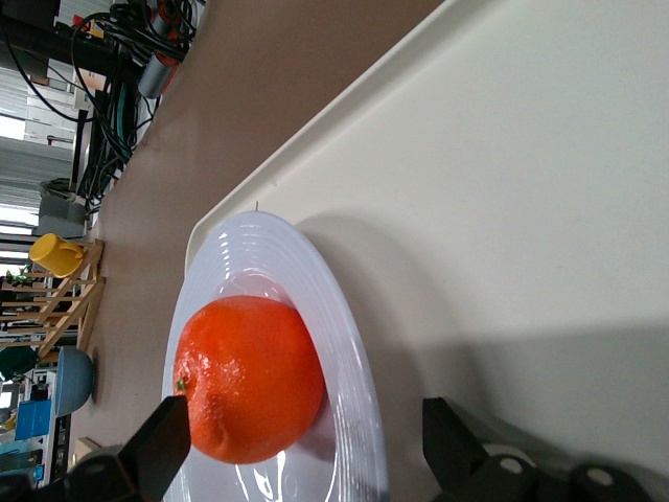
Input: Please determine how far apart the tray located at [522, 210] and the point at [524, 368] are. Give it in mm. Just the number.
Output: 49
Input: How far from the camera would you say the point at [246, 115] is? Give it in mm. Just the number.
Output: 315
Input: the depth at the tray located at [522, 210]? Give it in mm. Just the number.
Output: 127
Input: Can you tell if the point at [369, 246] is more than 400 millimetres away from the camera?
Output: no
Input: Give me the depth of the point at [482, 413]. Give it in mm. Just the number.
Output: 132
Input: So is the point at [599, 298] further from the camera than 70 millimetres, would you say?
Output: yes
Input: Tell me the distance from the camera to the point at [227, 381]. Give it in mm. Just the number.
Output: 158
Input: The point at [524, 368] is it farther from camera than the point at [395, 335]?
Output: no
